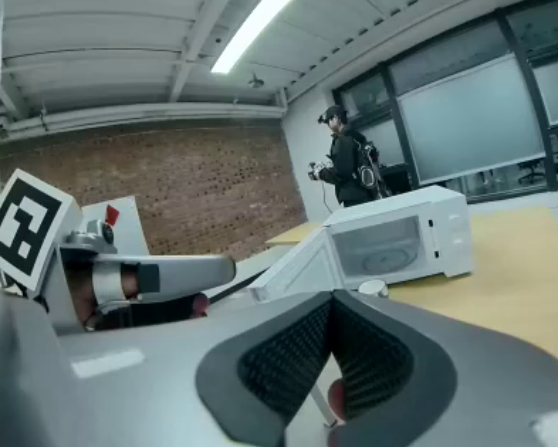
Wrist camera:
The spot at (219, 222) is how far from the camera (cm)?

321.4 cm

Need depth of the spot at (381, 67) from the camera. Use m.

2.299 m

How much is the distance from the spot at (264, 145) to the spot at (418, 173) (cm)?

254.9 cm

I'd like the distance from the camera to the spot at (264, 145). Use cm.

361.9 cm

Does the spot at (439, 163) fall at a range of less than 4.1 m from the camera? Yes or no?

Yes

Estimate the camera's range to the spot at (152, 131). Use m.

2.674 m

